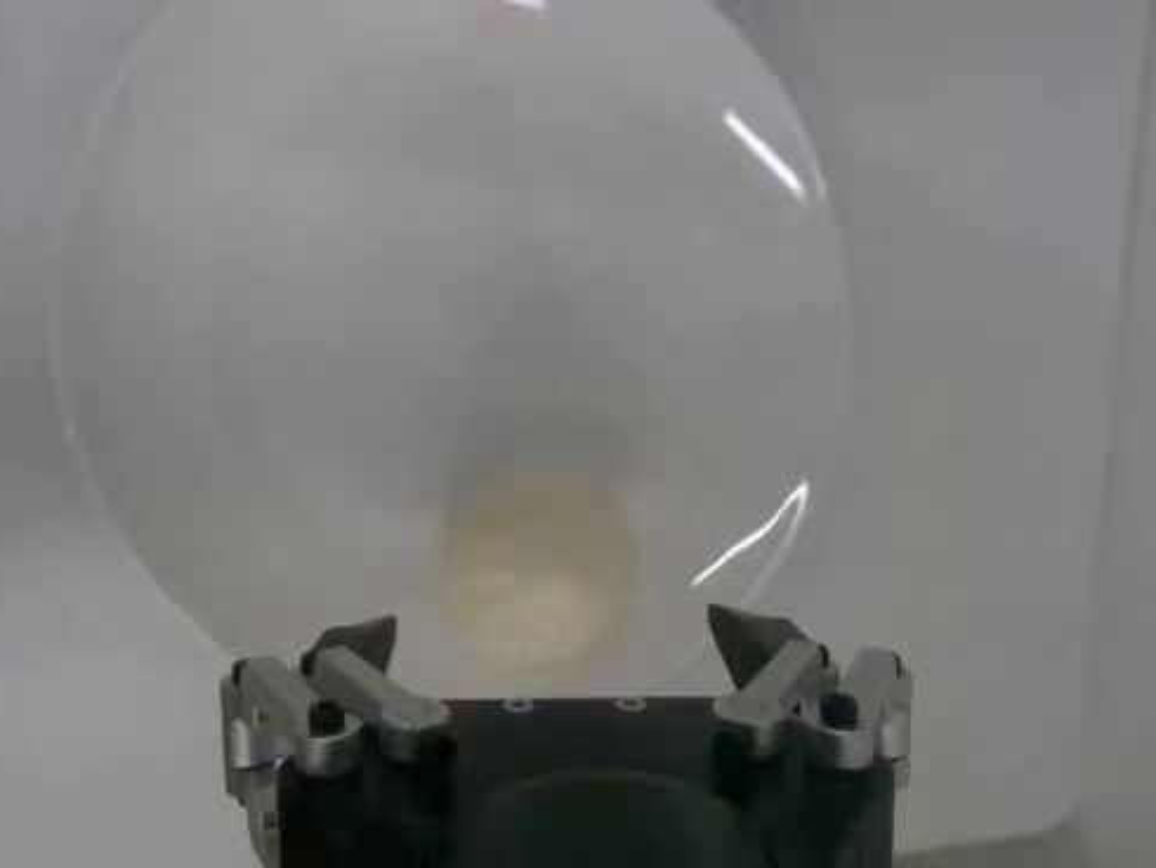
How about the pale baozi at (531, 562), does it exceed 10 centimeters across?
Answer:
nope
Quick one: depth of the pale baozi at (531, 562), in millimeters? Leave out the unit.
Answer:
329
